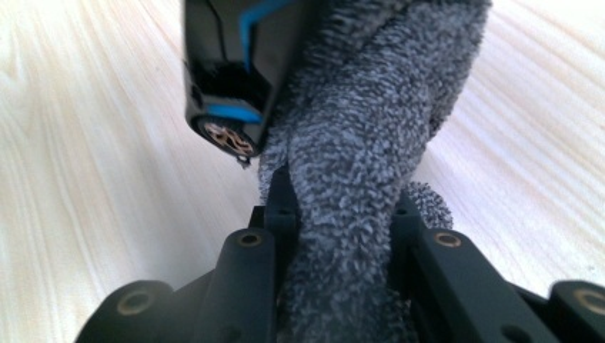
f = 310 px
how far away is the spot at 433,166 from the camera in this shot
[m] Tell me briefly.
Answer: The camera sees the spot at 433,166 at a depth of 0.154 m.
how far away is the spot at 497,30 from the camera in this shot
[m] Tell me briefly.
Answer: The camera sees the spot at 497,30 at a depth of 0.175 m.
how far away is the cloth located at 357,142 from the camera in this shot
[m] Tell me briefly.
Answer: The camera sees the cloth located at 357,142 at a depth of 0.073 m.
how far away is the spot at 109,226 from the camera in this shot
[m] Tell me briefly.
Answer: The camera sees the spot at 109,226 at a depth of 0.181 m.
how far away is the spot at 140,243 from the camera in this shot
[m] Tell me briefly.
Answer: The camera sees the spot at 140,243 at a depth of 0.172 m.
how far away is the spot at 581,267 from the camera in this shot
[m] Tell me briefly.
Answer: The camera sees the spot at 581,267 at a depth of 0.126 m.
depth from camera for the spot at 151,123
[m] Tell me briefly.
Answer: The depth of the spot at 151,123 is 0.204 m.
